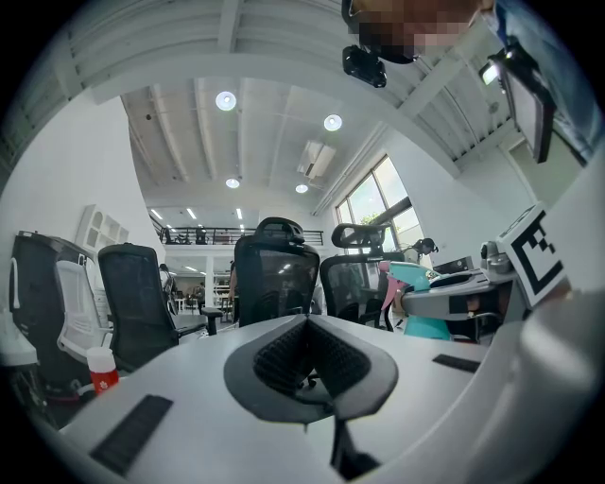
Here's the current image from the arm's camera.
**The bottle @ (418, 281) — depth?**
It's roughly 0.152 m from the lens.

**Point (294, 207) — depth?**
It's roughly 6.190 m from the lens.

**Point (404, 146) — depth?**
It's roughly 2.727 m from the lens.

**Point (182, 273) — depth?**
It's roughly 4.750 m from the lens.

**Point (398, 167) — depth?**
It's roughly 3.047 m from the lens.

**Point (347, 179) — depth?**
It's roughly 4.643 m from the lens.

